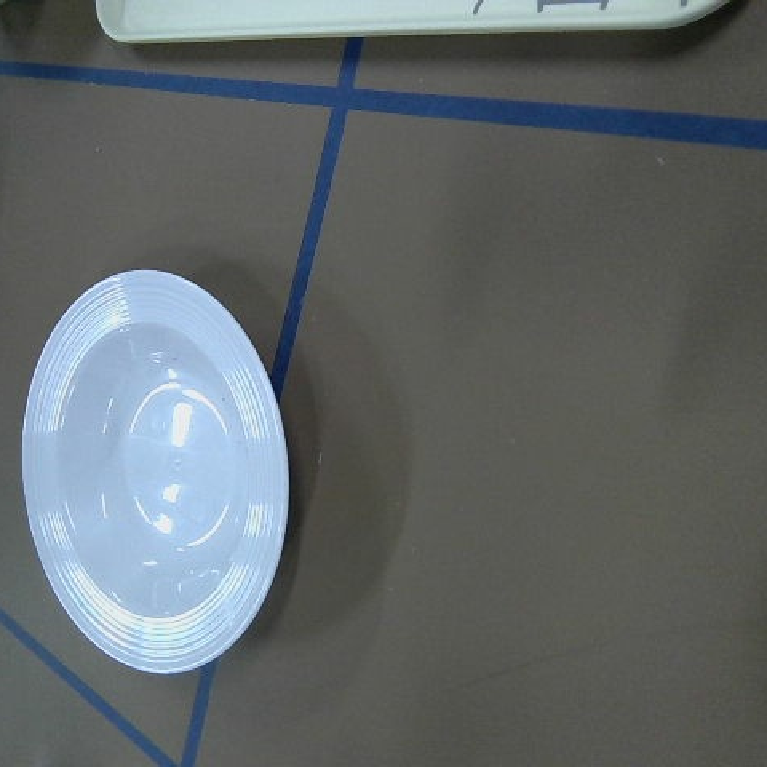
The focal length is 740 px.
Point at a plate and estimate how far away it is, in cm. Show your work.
Pixel: (154, 451)
Endpoints: (154, 272), (154, 671)
Apparent span = 671 - 272 = 399 px
Physical span ≈ 21.7 cm
Depth = focal length * physical span / apparent span = 740 * 21.7 / 399 = 40.2 cm
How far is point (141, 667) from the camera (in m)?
0.407
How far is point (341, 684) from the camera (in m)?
0.371
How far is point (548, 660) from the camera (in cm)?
30.7
